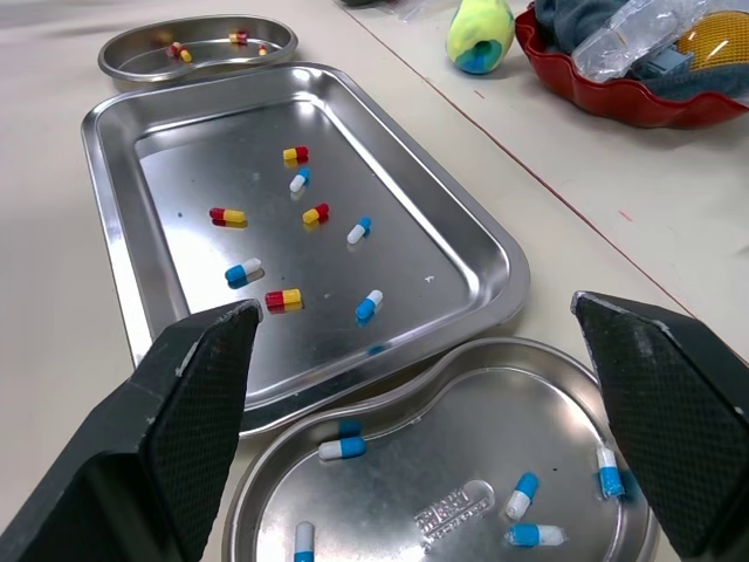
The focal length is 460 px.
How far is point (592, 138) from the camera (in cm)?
37.8
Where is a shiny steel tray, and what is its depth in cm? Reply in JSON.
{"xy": [176, 152], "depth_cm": 34.4}
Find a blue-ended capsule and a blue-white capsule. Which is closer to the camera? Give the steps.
Blue-ended capsule: at (251, 266), depth ~ 26.8 cm
Blue-white capsule: at (349, 447), depth ~ 19.7 cm
Depths: 19.7 < 26.8
Closer: blue-white capsule
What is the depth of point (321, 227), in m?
0.30
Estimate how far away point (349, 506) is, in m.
0.19
